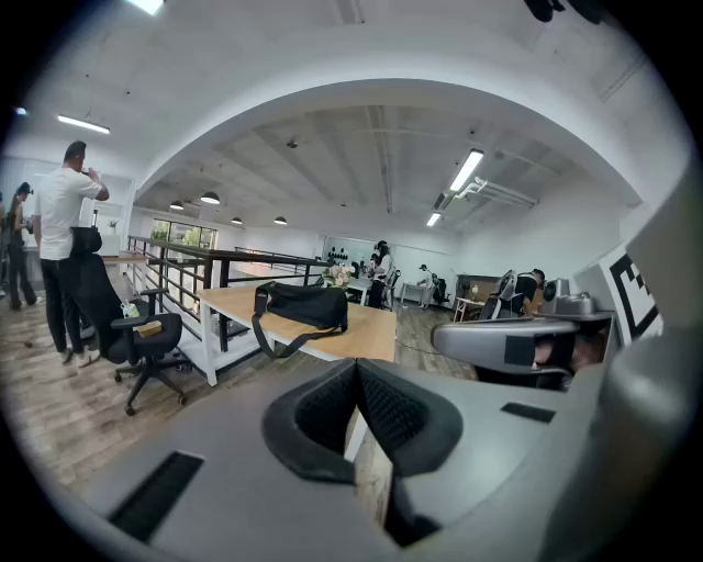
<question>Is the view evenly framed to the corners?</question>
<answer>No, the wide fisheye view has dark, rounded corners.</answer>
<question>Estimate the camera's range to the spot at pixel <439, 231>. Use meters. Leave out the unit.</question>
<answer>5.70</answer>
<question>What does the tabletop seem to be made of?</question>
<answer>Light-coloured wood or wood laminate</answer>
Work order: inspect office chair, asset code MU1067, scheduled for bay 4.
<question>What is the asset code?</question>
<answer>The asset code is MU1067.</answer>
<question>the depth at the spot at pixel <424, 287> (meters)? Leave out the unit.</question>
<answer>5.47</answer>
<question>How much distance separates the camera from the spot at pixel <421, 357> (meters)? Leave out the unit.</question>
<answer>2.17</answer>
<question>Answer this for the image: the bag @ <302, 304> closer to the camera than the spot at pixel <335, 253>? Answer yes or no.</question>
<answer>Yes.</answer>
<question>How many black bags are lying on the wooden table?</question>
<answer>There is one black bag on the table.</answer>
